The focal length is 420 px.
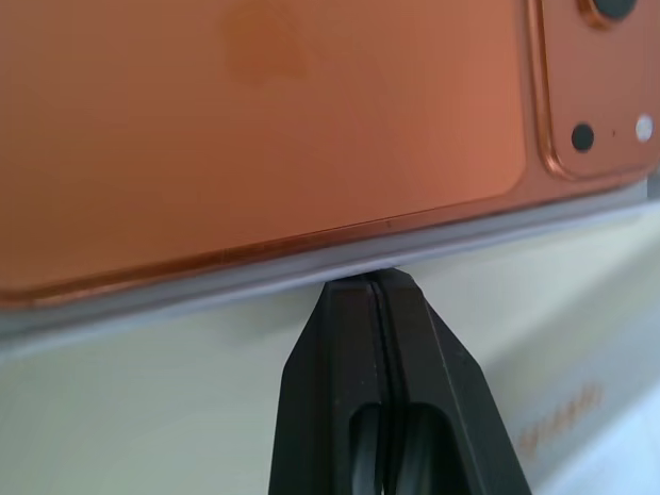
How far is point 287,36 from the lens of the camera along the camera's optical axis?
0.234 feet

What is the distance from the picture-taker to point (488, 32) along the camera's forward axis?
0.08 m

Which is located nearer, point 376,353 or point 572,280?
point 376,353

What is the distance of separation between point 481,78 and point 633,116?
1.70 inches

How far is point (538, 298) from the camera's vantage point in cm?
11.4

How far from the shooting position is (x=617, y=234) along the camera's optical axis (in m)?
0.12

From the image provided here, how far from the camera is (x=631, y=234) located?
0.12 metres

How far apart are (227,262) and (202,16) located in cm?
4.1

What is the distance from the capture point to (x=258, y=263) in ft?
0.25

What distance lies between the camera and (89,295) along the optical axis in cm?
6.9

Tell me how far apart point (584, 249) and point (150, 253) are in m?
0.11

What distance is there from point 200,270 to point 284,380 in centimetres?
2.4

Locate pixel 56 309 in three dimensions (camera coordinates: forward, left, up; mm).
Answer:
(68, 45, -10)

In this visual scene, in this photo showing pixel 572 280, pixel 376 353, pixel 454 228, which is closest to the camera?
pixel 376 353

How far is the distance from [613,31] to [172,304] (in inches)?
4.23

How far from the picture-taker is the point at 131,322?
0.07m

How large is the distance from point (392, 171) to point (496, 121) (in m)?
0.03

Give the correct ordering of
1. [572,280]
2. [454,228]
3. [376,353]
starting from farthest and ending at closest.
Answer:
[572,280] > [454,228] > [376,353]

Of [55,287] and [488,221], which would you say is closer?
[55,287]

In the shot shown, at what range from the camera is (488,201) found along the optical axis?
3.45 inches

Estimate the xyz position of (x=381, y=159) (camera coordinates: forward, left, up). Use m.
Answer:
(0.078, -0.010, 0.016)

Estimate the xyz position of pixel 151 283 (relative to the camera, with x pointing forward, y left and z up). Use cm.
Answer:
(7.1, 3.0, -0.6)
